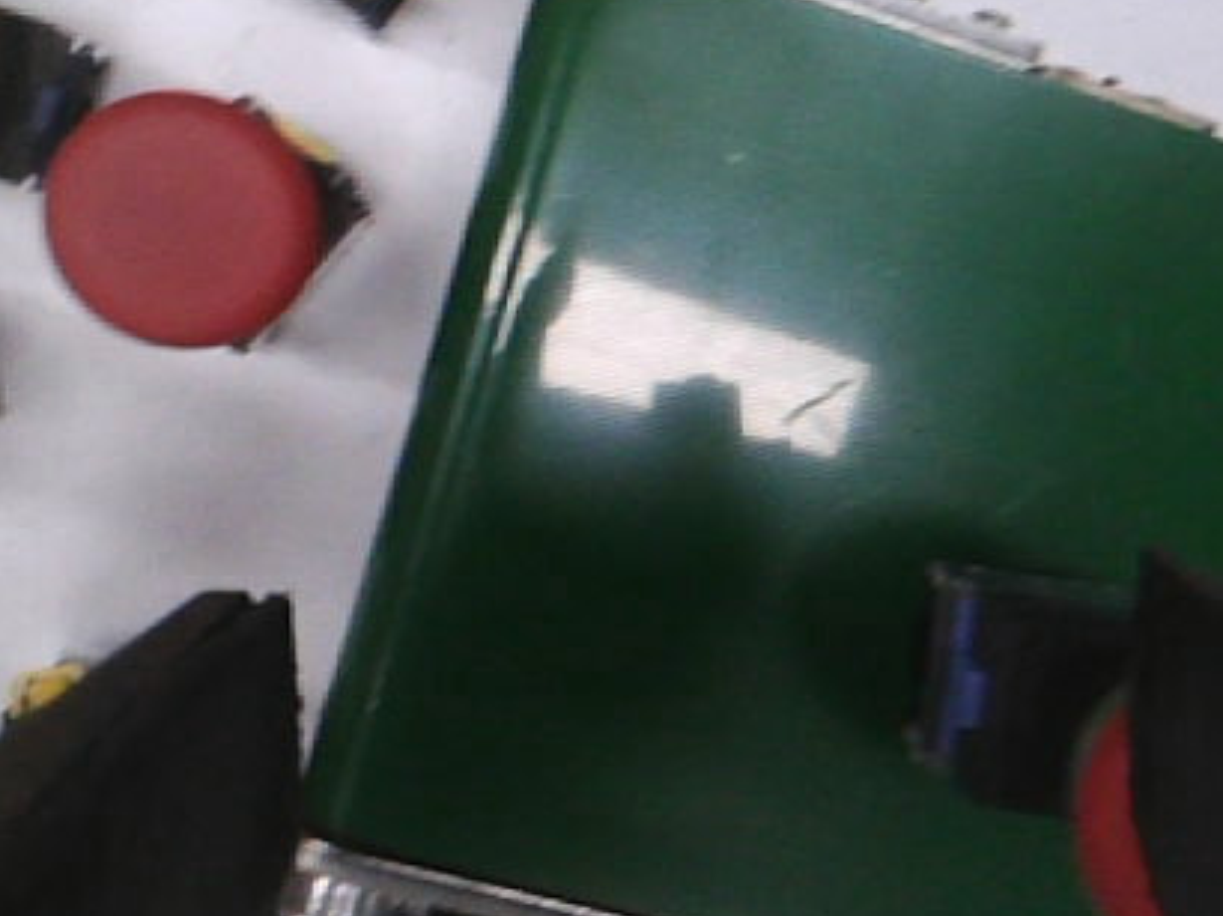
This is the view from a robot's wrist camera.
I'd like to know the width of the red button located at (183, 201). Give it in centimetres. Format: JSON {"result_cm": 3.8}
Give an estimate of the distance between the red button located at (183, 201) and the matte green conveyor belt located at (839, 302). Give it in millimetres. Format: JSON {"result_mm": 100}
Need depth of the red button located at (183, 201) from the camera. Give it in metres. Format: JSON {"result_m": 0.214}
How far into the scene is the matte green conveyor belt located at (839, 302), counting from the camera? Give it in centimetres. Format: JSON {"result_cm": 23.3}
